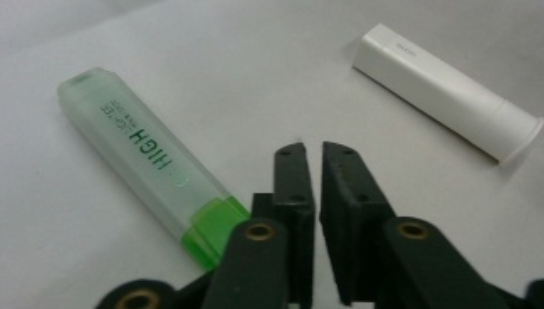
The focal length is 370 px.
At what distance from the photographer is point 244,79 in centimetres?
17.7

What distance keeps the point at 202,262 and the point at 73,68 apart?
0.110 meters

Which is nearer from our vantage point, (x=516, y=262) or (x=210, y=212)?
(x=210, y=212)

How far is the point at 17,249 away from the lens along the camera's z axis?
0.402 ft

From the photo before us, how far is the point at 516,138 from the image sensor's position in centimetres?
15.2

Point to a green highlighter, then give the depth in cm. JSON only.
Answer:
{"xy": [151, 162], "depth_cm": 13.2}

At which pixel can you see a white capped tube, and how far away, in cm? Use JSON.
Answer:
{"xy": [447, 93], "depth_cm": 16.3}

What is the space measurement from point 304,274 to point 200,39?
0.484ft

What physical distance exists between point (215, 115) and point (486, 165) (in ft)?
0.424

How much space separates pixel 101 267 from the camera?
12.3 cm

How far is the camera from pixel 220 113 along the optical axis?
16.4 centimetres

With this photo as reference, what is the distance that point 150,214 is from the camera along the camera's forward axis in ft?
0.444

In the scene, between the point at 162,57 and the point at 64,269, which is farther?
the point at 162,57

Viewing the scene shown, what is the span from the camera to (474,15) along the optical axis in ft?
0.778

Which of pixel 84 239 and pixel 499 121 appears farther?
pixel 499 121

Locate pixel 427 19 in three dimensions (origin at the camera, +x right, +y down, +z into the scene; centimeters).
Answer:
(9.9, -8.6, 22.7)

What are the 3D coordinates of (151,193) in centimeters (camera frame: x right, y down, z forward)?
(-4.2, 1.4, 12.8)

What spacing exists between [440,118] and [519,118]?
0.032 m

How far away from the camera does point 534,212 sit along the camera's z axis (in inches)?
6.29
